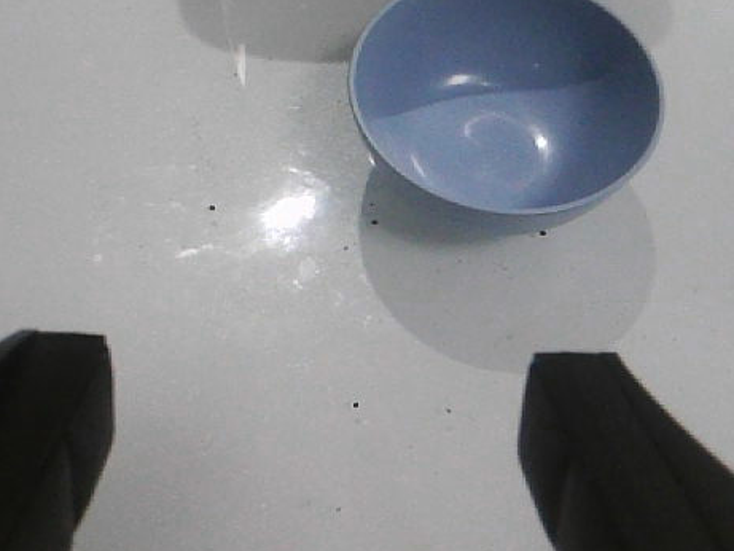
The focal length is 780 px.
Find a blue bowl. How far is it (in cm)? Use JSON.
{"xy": [503, 91], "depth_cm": 40.0}
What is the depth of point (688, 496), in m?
0.080
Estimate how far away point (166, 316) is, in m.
0.347
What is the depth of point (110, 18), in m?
0.440
